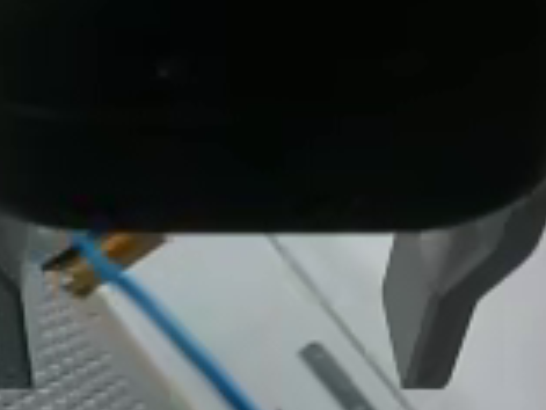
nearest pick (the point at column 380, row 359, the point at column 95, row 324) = point at column 95, row 324
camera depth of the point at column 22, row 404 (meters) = 0.567
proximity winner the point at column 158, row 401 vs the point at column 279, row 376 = point at column 158, row 401
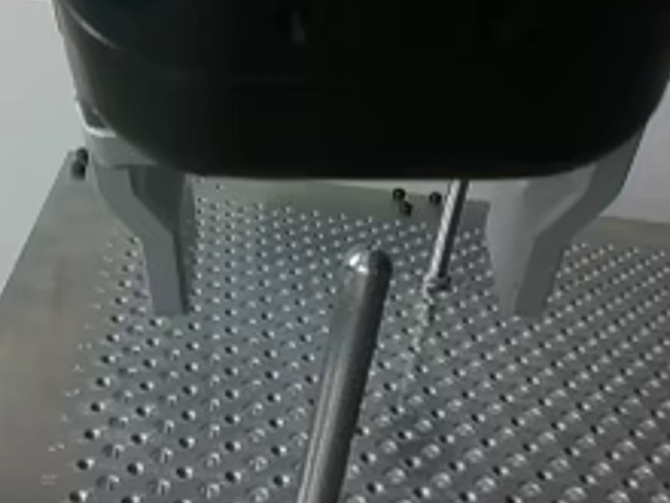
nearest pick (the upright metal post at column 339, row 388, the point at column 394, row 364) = upright metal post at column 339, row 388
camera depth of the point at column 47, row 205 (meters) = 0.593
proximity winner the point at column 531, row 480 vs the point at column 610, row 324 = point at column 531, row 480
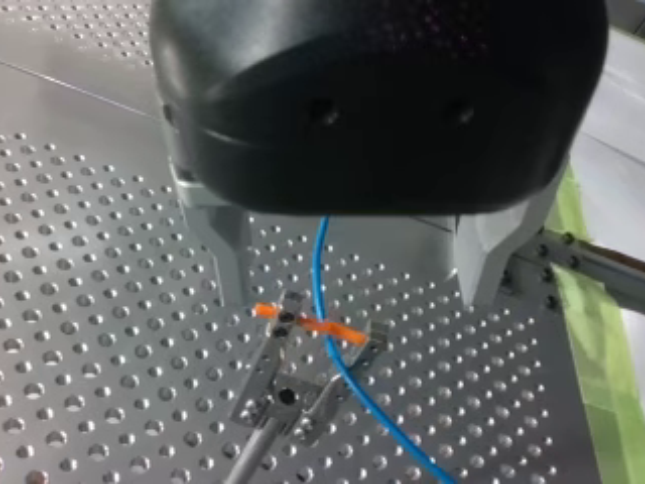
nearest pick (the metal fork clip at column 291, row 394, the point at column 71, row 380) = metal fork clip at column 291, row 394
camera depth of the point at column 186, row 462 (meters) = 0.294
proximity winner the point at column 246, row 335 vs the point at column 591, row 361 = point at column 246, row 335
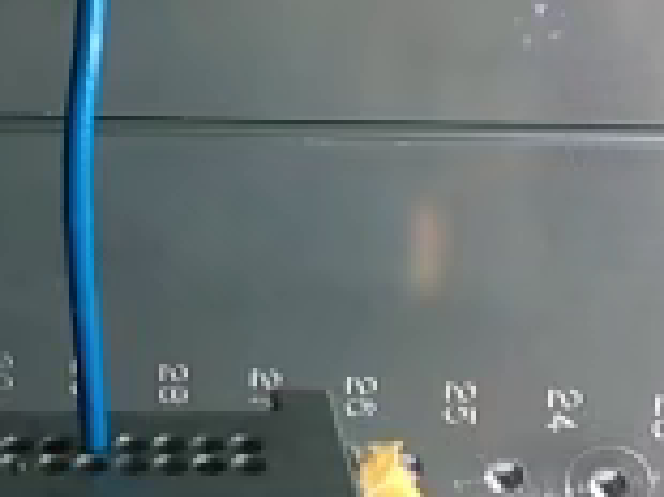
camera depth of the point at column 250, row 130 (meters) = 0.267
